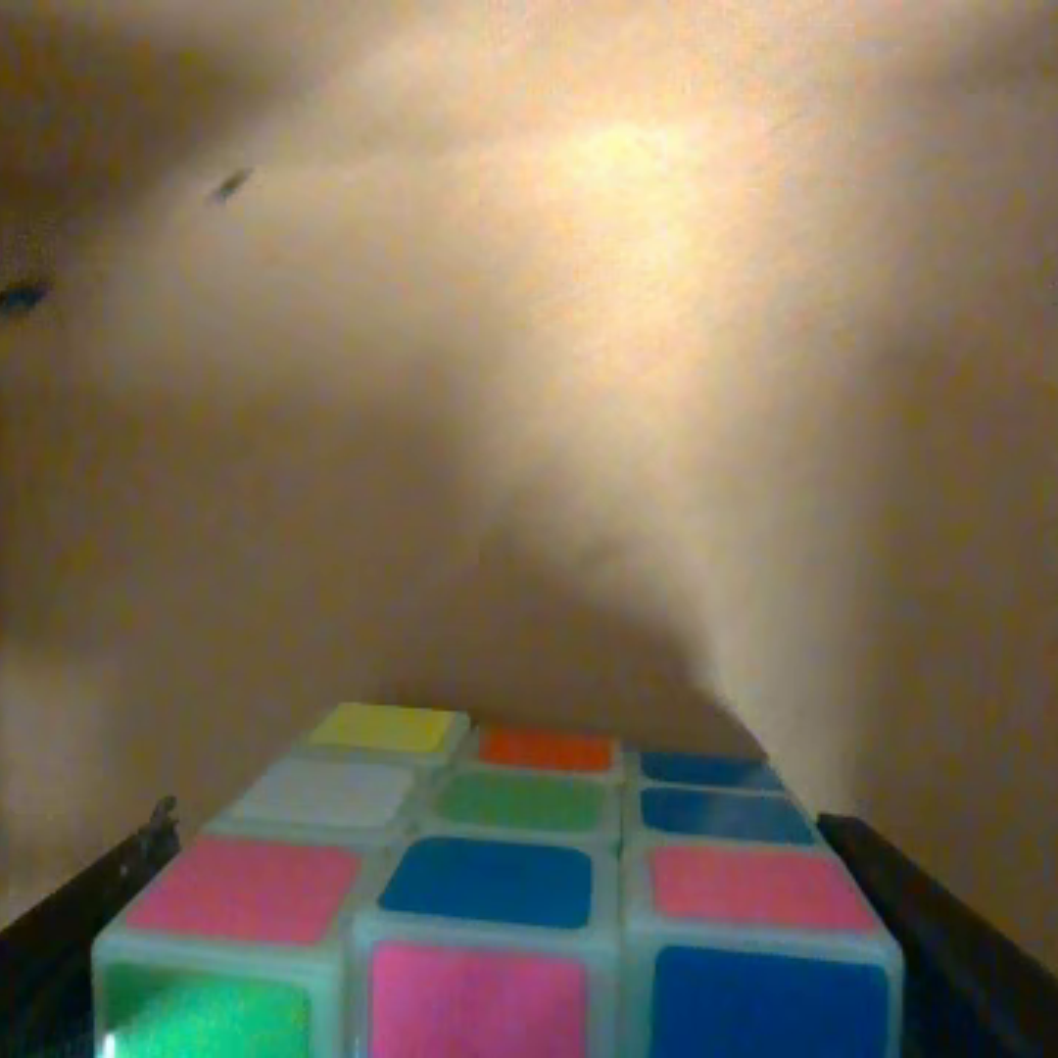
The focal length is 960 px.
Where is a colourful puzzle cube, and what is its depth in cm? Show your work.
Location: (221, 953)
Edge pixels: (95, 946), (345, 946)
Apparent size = 345 − 95 = 250 px
True size ≈ 1.8 cm
Depth = focal length × true size ÷ apparent size = 960 × 1.8 ÷ 250 = 6.9 cm
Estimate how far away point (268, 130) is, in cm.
12.1
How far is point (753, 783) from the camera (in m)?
0.108
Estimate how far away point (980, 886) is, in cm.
11.4
